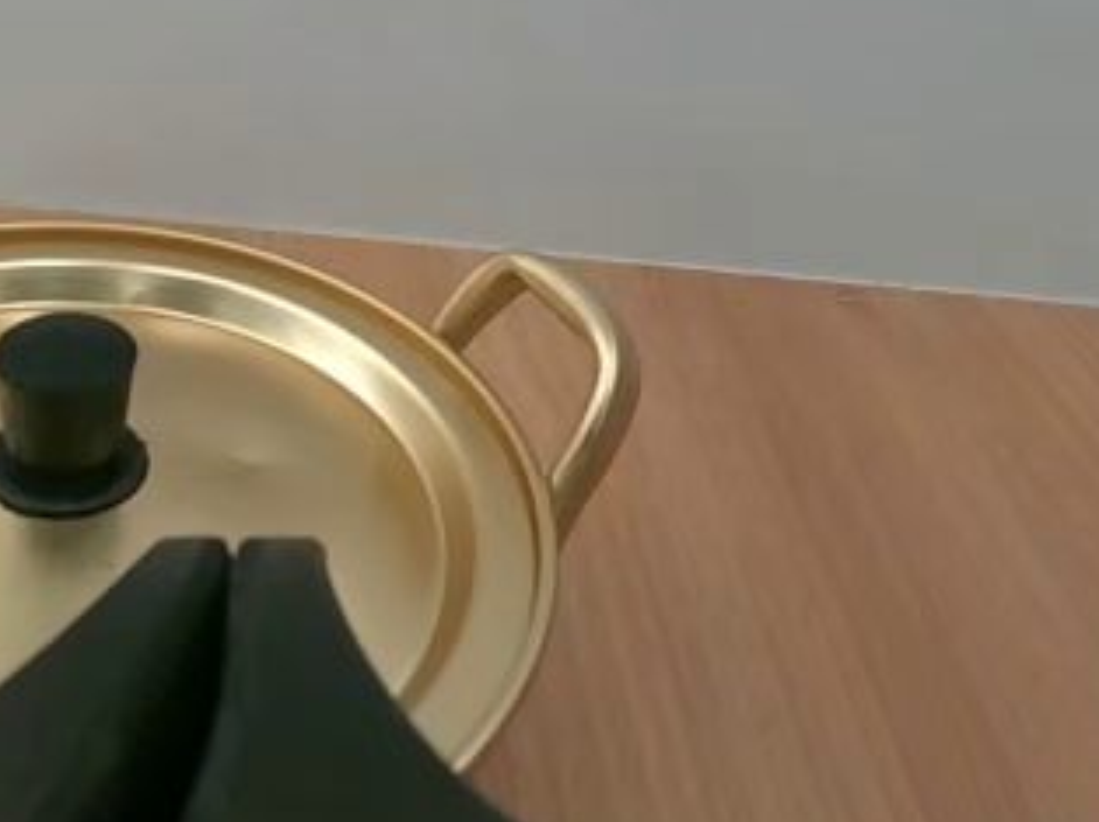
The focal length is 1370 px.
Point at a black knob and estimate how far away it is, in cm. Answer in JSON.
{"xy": [68, 459], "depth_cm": 21.2}
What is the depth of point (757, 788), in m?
0.277
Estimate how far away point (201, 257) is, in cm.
29.0
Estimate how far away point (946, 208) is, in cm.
45.0
